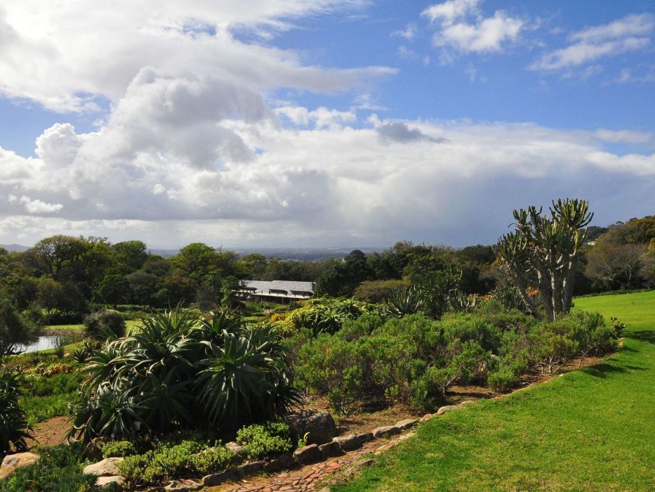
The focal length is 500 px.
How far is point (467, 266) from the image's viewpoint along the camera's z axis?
1704 inches

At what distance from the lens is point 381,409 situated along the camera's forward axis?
8.85 meters

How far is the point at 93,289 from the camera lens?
55.5 m

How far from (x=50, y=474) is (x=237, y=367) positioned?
8.11 ft

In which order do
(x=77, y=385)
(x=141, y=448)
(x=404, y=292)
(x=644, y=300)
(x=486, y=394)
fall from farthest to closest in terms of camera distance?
1. (x=644, y=300)
2. (x=404, y=292)
3. (x=77, y=385)
4. (x=486, y=394)
5. (x=141, y=448)

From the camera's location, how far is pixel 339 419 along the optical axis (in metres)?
8.34

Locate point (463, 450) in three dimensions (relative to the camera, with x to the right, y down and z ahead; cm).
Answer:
(169, 254, 616)

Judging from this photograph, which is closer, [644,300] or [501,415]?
[501,415]

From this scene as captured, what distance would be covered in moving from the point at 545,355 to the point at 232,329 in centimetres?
695

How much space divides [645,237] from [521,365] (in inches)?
1898

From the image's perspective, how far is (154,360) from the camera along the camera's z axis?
7.32 metres

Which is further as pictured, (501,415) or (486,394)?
(486,394)

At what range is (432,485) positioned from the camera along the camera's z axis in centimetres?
524

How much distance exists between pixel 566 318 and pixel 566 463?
22.7ft

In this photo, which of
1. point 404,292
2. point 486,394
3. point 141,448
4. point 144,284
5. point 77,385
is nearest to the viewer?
point 141,448

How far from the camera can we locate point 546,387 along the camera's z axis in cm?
890

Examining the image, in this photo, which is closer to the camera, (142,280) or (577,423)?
(577,423)

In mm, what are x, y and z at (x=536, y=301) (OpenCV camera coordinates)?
(8261, 2181, 19522)

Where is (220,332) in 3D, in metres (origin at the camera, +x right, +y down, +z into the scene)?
(-1.72, 1.40, 8.01)

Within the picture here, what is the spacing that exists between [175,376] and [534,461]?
16.3 feet

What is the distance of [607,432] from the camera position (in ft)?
21.8

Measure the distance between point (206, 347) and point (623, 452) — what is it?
5.77 m

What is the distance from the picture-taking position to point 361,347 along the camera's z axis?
9.46 m
